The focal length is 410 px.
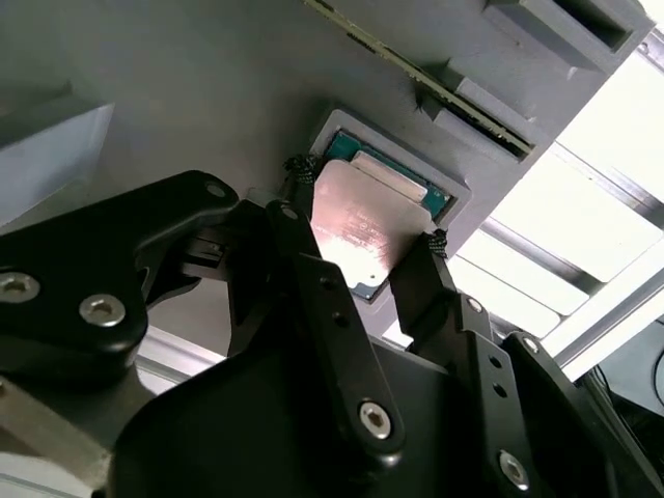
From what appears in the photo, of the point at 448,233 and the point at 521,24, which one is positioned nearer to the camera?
the point at 521,24

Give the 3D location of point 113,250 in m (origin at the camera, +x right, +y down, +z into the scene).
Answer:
(-0.040, 0.001, 0.075)

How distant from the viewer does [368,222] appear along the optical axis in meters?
0.144

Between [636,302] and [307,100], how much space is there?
176 mm

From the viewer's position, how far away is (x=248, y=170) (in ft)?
0.509

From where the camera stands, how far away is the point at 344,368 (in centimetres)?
6.9

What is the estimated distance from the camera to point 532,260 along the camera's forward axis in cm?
18.2

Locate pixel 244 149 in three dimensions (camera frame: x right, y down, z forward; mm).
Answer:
(-32, -36, 151)

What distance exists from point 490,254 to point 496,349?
0.292ft

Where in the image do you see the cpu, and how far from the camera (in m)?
(358, 233), 0.147 m

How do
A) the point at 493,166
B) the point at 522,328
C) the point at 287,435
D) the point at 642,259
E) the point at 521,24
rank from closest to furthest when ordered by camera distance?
the point at 287,435 < the point at 521,24 < the point at 493,166 < the point at 642,259 < the point at 522,328

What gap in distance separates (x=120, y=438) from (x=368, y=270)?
0.110 meters

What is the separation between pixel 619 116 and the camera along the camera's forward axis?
0.485ft

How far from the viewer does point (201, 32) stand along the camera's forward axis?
0.132 m

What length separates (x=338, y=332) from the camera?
76 millimetres

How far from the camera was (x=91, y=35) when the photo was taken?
0.133 meters

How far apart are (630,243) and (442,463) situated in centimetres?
15.8

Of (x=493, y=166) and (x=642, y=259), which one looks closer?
(x=493, y=166)
